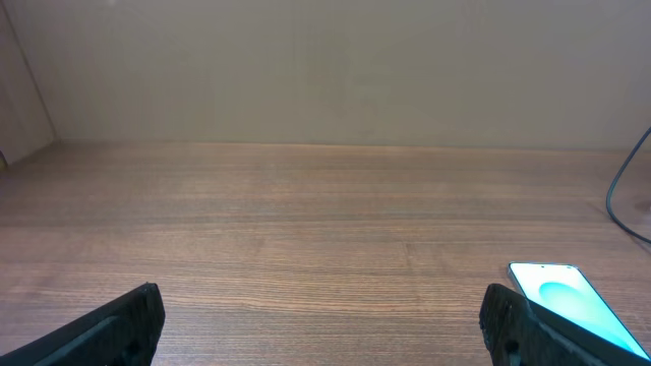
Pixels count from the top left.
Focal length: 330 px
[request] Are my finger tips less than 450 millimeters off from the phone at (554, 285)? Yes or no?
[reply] yes
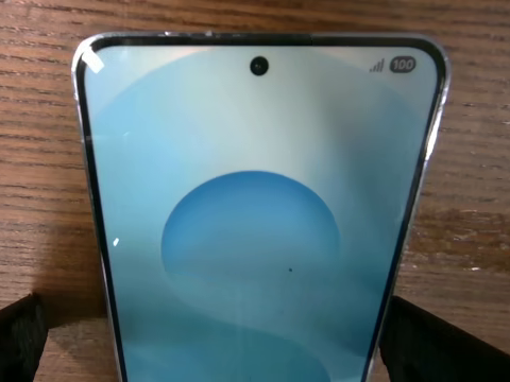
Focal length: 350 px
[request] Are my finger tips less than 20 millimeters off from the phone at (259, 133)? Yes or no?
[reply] no
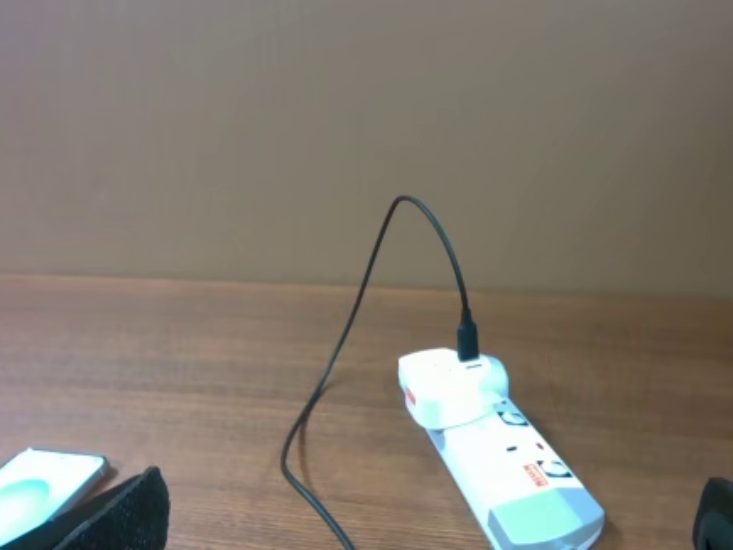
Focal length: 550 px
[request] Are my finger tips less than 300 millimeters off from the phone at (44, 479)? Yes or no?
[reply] no
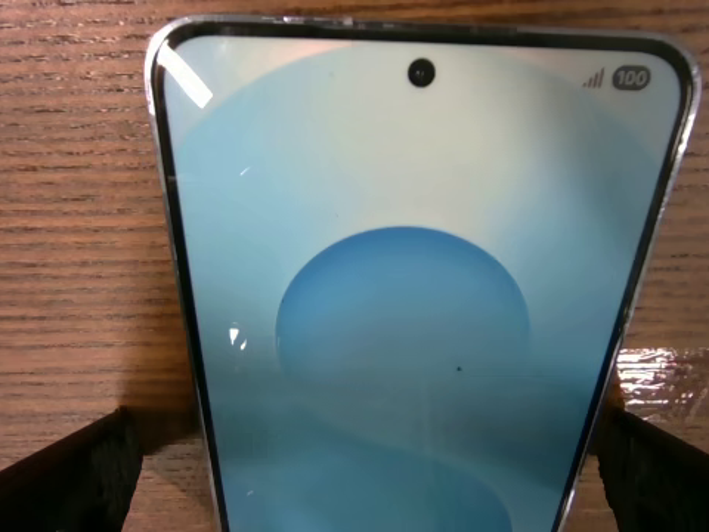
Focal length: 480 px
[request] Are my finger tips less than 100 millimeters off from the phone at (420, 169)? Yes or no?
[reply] yes
